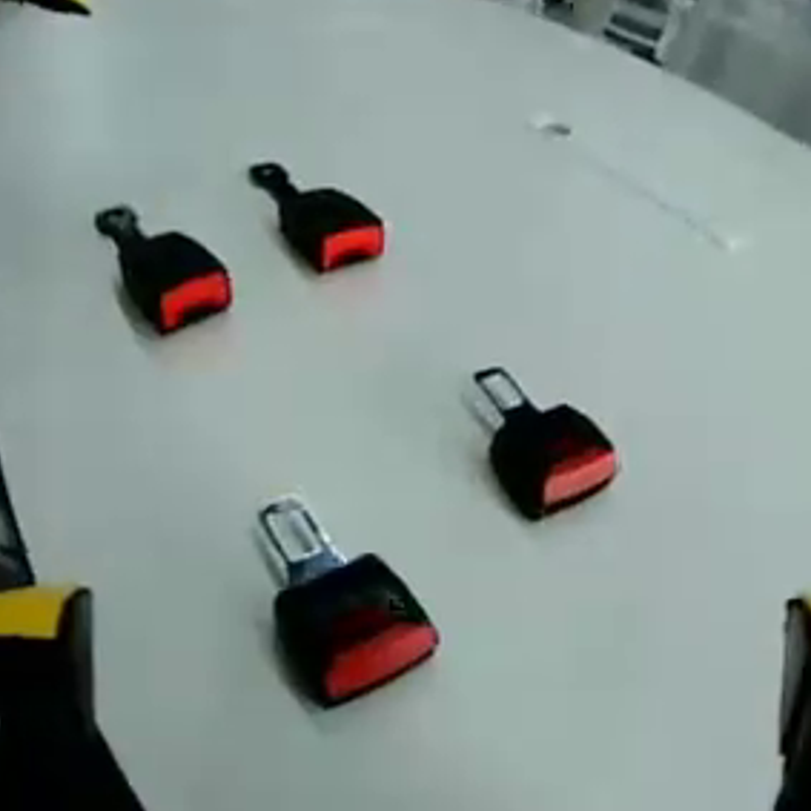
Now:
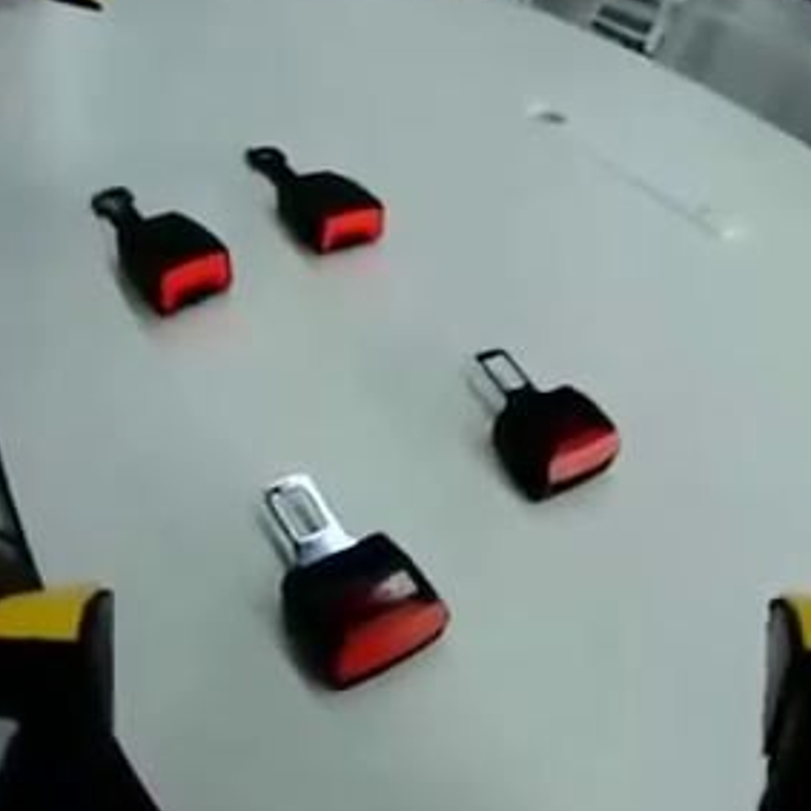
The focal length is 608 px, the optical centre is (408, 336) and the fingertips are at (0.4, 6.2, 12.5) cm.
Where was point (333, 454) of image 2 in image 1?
[329, 472]
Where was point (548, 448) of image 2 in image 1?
[545, 467]
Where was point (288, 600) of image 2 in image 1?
[280, 619]
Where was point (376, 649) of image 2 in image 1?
[366, 668]
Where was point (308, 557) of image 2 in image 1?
[300, 576]
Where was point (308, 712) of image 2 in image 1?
[299, 729]
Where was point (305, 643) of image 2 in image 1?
[296, 661]
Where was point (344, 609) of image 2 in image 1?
[335, 628]
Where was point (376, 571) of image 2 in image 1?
[368, 592]
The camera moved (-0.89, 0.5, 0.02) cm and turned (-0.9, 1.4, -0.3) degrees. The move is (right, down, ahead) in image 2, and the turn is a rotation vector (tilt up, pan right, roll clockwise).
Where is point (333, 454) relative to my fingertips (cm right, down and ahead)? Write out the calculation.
Match in image 1: (329, 472)
Lens distortion: small
With the camera's turn undone = (329, 472) rotated by (0.9, -1.4, 0.3) degrees = (313, 462)
Parallax in x = 313 − 333 = -20 px
Pixels from centre = 313 − 408 = -95 px
Depth = (focal length × move right − pixels from centre × move ahead) / parallax = (608 × (-0.89) − (-95) × 0.02) / (-20) = (-541.12 − (-1.9)) / (-20) = -539.22 / (-20) = 27.0 cm
Right of the camera = (x − centre x) × depth / focal length = (333 − 408) × 27.0 / 608 = -3.3 cm
Down from the camera = (y − centre y) × depth / focal length = (454 − 336) × 27.0 / 608 = 5.2 cm
Offset = (right, down, depth) − fingertips = (-3.3, 5.2, 27.0) − (0.4, 6.2, 12.5) = (-3.7, -1.0, 14.5) cm
Between the fingers? no
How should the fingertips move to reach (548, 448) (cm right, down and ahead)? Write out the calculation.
Match in image 1: (545, 467)
Lens distortion: small
With the camera's turn undone = (545, 467) rotated by (0.9, -1.4, 0.3) degrees = (528, 457)
Parallax in x = 528 − 548 = -20 px
Pixels from centre = 528 − 408 = 120 px
Depth = (focal length × move right − pixels from centre × move ahead) / parallax = (608 × (-0.89) − 120 × 0.02) / (-20) = (-541.12 − 2.4) / (-20) = -543.52 / (-20) = 27.2 cm
Right of the camera ≈ 6.5 cm
Down from the camera ≈ 5.1 cm
Offset = (right, down, depth) − fingertips = (6.5, 5.1, 27.2) − (0.4, 6.2, 12.5) = (6.1, -1.1, 14.7) cm
Between the fingers? no
